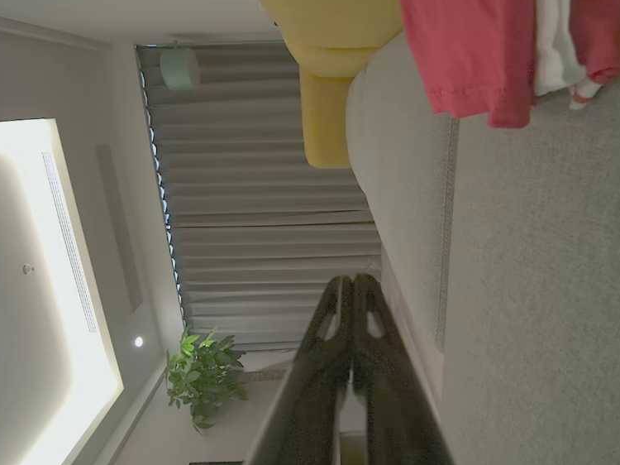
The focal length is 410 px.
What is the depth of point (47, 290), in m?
2.904
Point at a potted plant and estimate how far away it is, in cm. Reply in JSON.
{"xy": [204, 376], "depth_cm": 337.2}
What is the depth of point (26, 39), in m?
2.476
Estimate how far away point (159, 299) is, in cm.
401.7
